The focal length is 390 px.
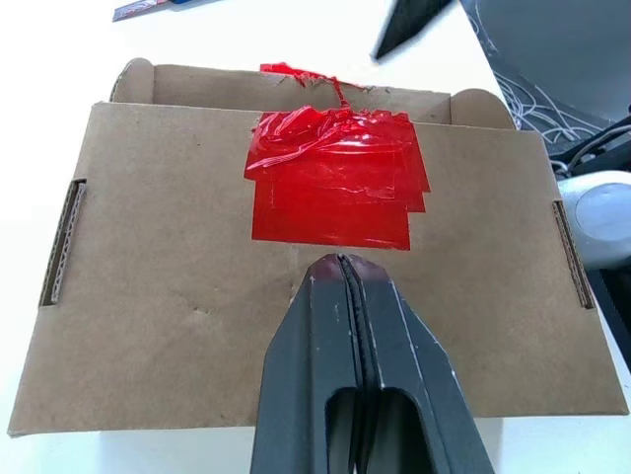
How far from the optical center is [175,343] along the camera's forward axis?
0.099 meters

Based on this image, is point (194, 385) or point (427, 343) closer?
point (427, 343)

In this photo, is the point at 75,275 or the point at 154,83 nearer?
the point at 75,275

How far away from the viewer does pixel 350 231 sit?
0.113m

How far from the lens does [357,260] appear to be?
91mm

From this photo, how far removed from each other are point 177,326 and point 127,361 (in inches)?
0.57

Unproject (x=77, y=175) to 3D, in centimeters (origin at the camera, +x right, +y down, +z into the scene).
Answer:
(-7.3, -1.9, 11.8)

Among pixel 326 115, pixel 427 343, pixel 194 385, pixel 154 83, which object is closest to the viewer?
pixel 427 343

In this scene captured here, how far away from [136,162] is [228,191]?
0.098ft

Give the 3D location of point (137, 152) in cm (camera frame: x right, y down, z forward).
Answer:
(-5.4, -2.6, 11.8)

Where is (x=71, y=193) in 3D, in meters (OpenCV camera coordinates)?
(-0.072, -0.014, 0.114)

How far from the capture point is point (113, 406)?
0.302 feet

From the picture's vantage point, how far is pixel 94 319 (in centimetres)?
9.8

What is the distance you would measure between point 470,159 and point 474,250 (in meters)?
0.033

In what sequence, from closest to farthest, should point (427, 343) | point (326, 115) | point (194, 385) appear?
point (427, 343) → point (194, 385) → point (326, 115)

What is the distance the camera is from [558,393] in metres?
0.104

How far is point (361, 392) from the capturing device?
0.060 m

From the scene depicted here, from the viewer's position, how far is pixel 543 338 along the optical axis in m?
0.108

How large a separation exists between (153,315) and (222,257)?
0.075 ft

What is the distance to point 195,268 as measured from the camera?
102 millimetres

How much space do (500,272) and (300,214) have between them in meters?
0.062

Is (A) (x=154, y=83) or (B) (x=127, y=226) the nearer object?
(B) (x=127, y=226)

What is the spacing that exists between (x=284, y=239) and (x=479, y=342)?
6.0 centimetres
